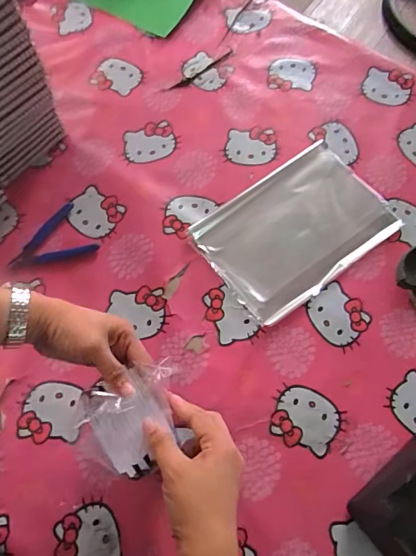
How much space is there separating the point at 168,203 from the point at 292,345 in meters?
0.27

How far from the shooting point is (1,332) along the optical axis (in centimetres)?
38.6

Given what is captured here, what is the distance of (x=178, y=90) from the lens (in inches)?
28.28

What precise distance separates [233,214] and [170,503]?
398 millimetres

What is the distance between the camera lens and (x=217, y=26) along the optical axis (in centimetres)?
76.1

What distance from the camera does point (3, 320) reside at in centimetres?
38.2

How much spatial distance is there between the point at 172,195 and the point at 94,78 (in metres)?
0.26

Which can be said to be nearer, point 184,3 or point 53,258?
point 53,258

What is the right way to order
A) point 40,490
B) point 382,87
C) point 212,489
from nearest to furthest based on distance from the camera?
point 212,489 < point 40,490 < point 382,87

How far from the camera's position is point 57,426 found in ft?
1.73

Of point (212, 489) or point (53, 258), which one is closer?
point (212, 489)

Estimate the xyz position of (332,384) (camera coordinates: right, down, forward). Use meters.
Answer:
(0.159, 0.136, 0.550)

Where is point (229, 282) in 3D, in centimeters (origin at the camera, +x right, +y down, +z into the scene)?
(3.0, 0.6, 59.5)

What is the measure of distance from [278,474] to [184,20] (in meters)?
0.75

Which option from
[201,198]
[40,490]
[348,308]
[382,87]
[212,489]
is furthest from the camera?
[382,87]

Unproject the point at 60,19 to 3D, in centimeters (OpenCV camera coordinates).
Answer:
(-26.5, -46.2, 77.5)

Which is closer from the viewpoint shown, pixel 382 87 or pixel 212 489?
pixel 212 489

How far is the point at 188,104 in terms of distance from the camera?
0.71m

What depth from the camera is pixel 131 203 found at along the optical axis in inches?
25.01

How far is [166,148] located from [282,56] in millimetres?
270

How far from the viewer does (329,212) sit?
63.5 cm

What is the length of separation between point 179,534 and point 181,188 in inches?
18.10

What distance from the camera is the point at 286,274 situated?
0.60 meters
